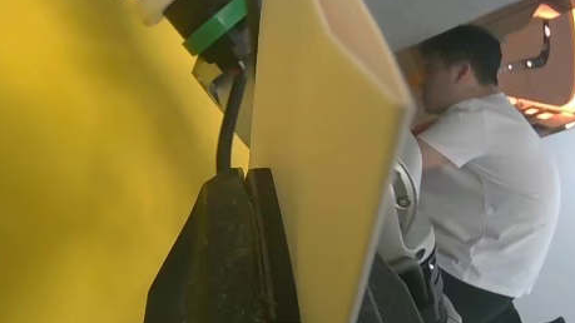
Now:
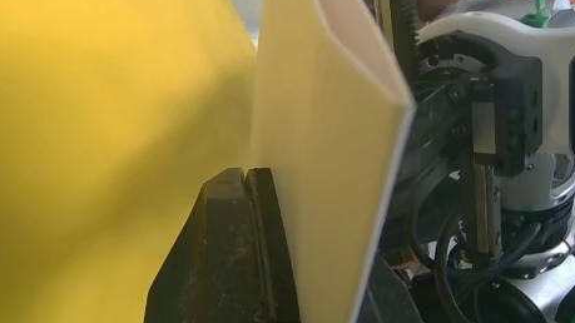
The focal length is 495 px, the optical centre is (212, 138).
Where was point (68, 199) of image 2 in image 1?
[49, 118]
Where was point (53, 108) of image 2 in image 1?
[52, 43]
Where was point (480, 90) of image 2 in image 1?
moved
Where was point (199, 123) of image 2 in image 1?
[188, 113]
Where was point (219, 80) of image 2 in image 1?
hidden
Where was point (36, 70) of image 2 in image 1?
[43, 9]
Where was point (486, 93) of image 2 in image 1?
moved
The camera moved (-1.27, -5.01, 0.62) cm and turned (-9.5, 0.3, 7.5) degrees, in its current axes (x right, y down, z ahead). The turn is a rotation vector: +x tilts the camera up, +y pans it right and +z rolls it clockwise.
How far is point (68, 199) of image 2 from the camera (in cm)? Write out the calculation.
Same point in image 1: (49, 118)
Lens distortion: small
Without the rotation = (49, 118) rotated by (9.5, -0.3, -7.5) degrees = (37, 57)
Shift in y = 57 − 199 = -142 px
Pixels from centre = 57 − 138 = -81 px
Depth = (focal length × move down − pixels from centre × move ahead) / shift = (495 × (-5.01) − (-81) × 0.62) / (-142) = (-2479.95 − (-50.22)) / (-142) = -2429.73 / (-142) = 17.1 cm
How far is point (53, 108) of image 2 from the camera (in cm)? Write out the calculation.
Same point in image 1: (52, 43)
Lens distortion: small
Without the rotation = (52, 43) rotated by (9.5, -0.3, -7.5) degrees = (25, -22)
Shift in y = -22 − 108 = -130 px
Pixels from centre = -22 − 138 = -160 px
Depth = (focal length × move down − pixels from centre × move ahead) / shift = (495 × (-5.01) − (-160) × 0.62) / (-130) = (-2479.95 − (-99.2)) / (-130) = -2380.75 / (-130) = 18.3 cm
